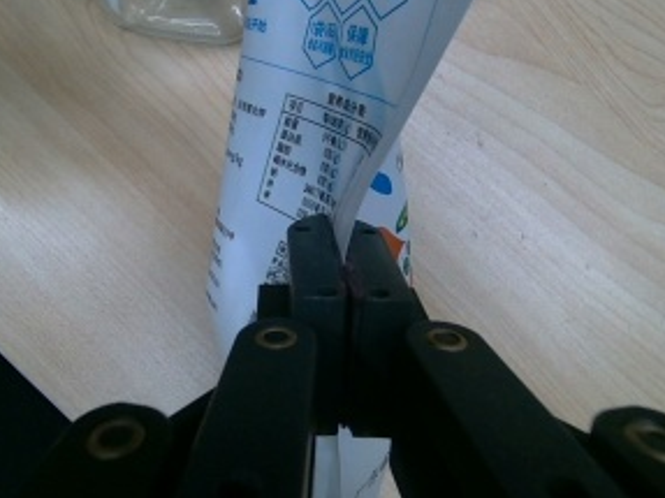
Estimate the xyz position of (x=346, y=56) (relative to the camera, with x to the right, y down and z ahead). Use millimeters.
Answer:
(2, -35, 92)

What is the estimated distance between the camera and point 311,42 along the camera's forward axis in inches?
3.72

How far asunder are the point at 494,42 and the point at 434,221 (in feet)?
0.289

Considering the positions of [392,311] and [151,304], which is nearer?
[392,311]

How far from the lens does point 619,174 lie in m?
0.243

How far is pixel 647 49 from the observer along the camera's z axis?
247 millimetres

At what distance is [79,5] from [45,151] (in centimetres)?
6.8

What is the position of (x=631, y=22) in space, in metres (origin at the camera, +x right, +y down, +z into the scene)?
(0.140, -0.107, 0.247)

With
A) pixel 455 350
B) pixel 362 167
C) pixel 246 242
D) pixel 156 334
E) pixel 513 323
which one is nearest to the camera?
pixel 455 350

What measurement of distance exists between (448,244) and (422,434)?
0.170 meters

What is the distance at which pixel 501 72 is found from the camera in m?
0.238

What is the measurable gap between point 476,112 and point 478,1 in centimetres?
5.3

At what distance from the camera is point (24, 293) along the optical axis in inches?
8.15

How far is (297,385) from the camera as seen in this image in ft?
0.202

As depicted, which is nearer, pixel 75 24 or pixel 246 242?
pixel 246 242

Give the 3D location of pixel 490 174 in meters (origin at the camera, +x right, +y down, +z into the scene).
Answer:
(0.071, -0.034, 0.235)

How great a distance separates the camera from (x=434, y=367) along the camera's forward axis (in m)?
0.068

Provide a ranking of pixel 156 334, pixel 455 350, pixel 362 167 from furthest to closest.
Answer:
pixel 156 334
pixel 362 167
pixel 455 350

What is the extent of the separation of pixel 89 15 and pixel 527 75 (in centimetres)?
20.2

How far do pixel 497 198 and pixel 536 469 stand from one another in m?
0.197

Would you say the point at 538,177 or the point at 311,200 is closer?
the point at 311,200

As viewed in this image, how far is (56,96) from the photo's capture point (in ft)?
0.695

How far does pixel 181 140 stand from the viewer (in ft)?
0.715
